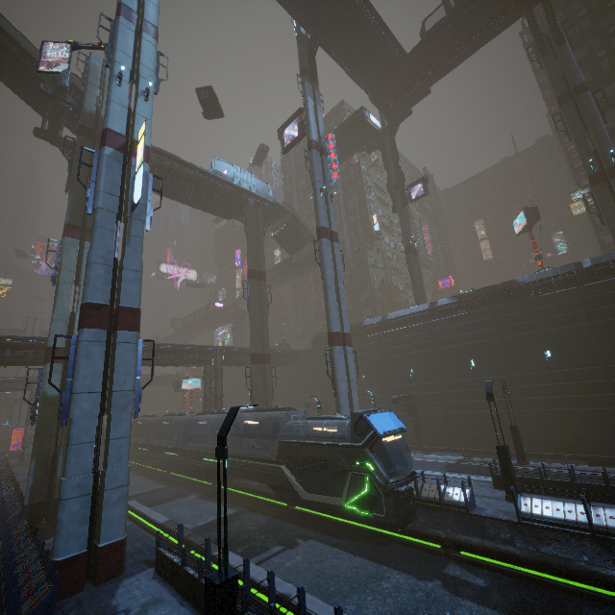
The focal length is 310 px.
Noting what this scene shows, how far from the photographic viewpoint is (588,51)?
3294 cm

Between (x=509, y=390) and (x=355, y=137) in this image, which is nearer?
(x=509, y=390)

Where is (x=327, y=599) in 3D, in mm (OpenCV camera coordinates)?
(685, 10136, 10688)

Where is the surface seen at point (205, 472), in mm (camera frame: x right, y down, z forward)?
(-8409, 13541, 25266)

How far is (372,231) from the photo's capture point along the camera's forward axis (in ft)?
173

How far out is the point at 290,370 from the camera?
4547 cm

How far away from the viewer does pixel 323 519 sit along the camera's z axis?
17234mm

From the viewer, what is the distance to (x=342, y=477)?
51.5 ft

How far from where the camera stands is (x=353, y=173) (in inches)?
2249

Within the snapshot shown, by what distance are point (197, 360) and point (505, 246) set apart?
81.3m

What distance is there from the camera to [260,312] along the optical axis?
107 feet

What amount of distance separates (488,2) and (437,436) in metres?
42.8

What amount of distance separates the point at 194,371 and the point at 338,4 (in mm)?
66303

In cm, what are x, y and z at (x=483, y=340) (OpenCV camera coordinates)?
(1584, 298, 2762)

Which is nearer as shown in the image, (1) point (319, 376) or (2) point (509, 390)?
(2) point (509, 390)

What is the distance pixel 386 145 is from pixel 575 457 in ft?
128

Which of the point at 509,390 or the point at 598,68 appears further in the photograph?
the point at 598,68

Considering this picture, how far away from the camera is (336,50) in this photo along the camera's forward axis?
3325 cm

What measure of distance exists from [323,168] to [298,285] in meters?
34.8

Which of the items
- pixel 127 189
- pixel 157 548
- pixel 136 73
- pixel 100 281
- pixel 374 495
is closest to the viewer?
pixel 157 548

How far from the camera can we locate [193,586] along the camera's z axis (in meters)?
9.39

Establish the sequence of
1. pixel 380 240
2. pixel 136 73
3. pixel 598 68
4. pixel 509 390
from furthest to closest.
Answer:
pixel 380 240
pixel 598 68
pixel 509 390
pixel 136 73

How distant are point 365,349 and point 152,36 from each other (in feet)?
106
